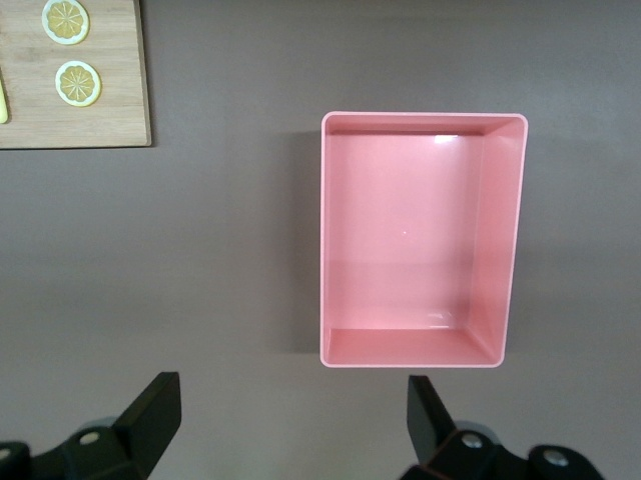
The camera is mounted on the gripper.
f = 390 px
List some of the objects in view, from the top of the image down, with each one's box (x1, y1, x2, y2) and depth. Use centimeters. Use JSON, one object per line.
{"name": "wooden cutting board", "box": [0, 0, 151, 149], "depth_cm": 51.3}
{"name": "lemon slice", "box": [42, 0, 89, 45], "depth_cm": 50.7}
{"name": "lemon slice", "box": [55, 61, 101, 107], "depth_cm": 51.9}
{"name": "pink plastic bin", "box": [320, 112, 528, 367], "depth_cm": 56.5}

